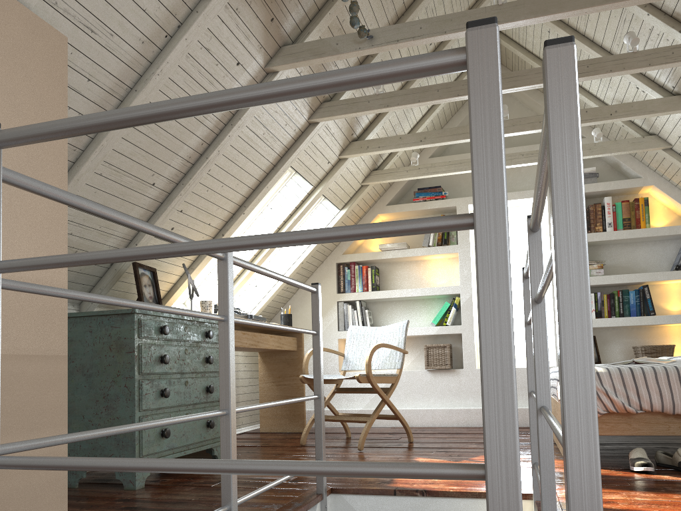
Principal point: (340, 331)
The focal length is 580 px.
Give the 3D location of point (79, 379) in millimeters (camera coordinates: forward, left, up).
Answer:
(2564, 1145, -210)

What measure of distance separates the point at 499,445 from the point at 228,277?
1.14m

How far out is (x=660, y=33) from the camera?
2983 mm

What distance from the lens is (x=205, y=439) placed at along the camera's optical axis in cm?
300

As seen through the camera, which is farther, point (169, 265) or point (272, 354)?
point (272, 354)

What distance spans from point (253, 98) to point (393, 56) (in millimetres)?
3133

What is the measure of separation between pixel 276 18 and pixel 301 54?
0.19 m

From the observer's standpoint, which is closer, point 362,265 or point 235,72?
point 235,72

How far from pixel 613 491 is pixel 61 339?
1.97 meters

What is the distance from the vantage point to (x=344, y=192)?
170 inches

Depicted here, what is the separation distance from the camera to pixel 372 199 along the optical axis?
4.82m

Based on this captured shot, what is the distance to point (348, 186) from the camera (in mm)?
4304

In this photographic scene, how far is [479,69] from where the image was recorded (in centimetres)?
58

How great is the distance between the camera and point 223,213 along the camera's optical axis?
3.34 m

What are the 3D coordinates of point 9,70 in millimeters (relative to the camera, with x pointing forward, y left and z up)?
(1612, 912, 720)

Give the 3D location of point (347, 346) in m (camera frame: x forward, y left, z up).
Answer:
(4.10, -0.05, -0.10)

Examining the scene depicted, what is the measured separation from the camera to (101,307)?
314cm

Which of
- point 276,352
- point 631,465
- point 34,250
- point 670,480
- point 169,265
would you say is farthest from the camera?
point 276,352

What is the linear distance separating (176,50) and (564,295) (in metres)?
2.09

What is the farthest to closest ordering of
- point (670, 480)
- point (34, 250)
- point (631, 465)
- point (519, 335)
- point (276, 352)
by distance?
1. point (519, 335)
2. point (276, 352)
3. point (631, 465)
4. point (670, 480)
5. point (34, 250)

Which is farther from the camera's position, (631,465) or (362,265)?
(362,265)

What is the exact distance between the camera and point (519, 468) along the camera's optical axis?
550 millimetres

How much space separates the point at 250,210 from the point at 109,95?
1.32 metres
